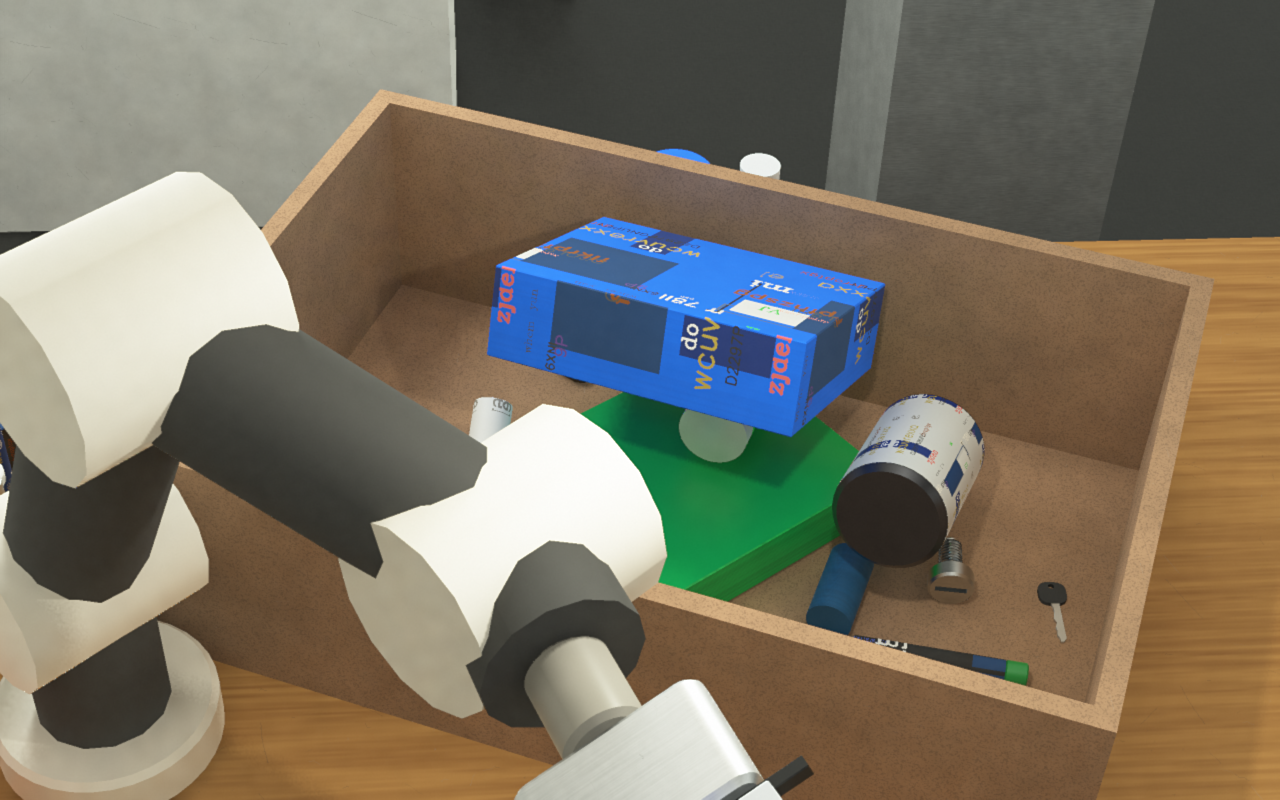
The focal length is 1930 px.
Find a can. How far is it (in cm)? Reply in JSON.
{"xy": [909, 481], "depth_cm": 117.9}
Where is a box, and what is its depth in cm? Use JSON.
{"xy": [687, 323], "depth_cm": 116.4}
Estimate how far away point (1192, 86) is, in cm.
315.7
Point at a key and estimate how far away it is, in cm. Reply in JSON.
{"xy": [1055, 602], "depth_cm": 126.9}
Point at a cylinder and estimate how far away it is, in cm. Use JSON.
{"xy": [839, 590], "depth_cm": 123.5}
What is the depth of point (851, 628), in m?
1.251
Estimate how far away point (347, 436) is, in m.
0.837
